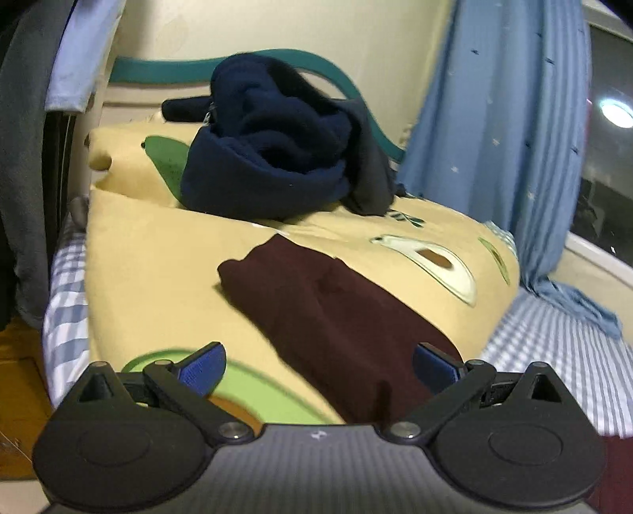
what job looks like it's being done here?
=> probably tidying or folding clothes
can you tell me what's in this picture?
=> a black gripper with two blue-padded fingers is in front of a bed with rumpled yellow bedding, a dark maroon cloth and a bundled navy garment on it, next to a blue curtain and a window.
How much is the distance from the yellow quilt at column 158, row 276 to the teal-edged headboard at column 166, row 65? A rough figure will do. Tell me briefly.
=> About 87 cm apart.
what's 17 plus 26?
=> it's 43
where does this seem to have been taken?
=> it looks like a bedroom, facing a bed.
